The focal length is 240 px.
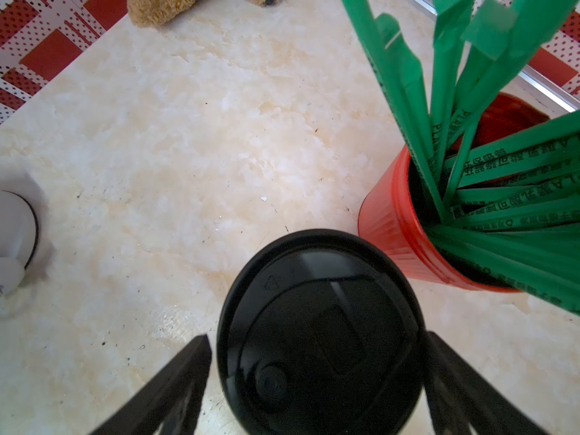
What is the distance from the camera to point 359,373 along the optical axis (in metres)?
0.088

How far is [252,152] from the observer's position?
306 mm

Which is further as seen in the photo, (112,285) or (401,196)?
(112,285)

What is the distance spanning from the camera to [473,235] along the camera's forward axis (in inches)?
5.82

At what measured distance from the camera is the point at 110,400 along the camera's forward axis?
278mm

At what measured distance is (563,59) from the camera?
0.277m

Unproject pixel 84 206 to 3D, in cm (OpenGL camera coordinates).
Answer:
(-24.7, 1.3, -31.8)

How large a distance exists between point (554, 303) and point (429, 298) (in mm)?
172

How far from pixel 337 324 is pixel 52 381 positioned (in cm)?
36.0

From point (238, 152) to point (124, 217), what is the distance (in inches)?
6.05

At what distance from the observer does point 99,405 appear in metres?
0.279

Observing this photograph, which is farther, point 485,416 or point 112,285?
point 112,285

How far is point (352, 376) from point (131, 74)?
0.415m

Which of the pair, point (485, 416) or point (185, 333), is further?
point (185, 333)

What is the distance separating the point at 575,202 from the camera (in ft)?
0.366

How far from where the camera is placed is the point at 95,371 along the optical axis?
0.285 metres

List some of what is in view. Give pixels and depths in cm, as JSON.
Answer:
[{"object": "black lid", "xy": [320, 323], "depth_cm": 9.2}]

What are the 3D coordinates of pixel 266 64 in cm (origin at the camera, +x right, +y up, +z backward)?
(-2.9, 18.9, -32.3)
